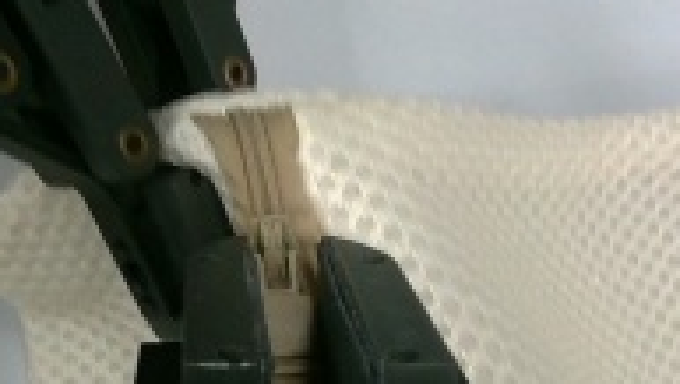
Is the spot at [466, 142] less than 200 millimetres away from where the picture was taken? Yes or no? yes
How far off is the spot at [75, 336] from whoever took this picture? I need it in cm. I'd estimate 14.5 centimetres.
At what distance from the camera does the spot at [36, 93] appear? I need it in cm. Around 10.4 centimetres.
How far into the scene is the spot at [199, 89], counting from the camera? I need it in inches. Somewhere near 4.7 inches.
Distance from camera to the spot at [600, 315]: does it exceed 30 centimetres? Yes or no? no
